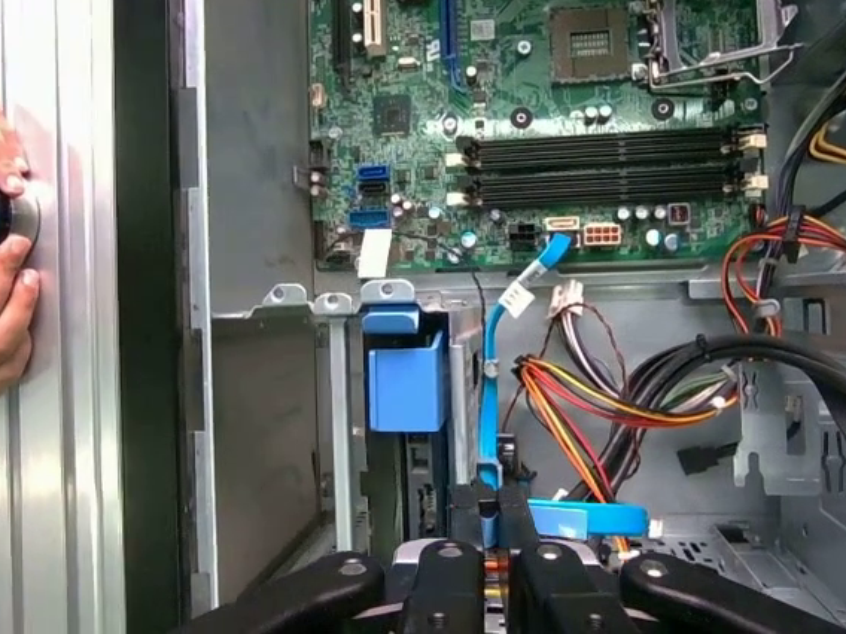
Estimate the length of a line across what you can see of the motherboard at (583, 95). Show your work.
Real span ≈ 24.1 cm
Endpoints: (310, 95), (761, 95)
Apparent span = 761 - 310 = 451 px
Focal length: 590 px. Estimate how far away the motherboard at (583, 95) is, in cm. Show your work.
Depth = focal length · real span / apparent span = 590 · 24.1 / 451 = 31.5 cm
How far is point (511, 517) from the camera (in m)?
0.134
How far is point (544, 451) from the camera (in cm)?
32.8
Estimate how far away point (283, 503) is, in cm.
28.2
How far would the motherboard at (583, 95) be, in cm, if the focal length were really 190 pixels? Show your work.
Depth = focal length · real span / apparent span = 190 · 24.1 / 451 = 10.2 cm
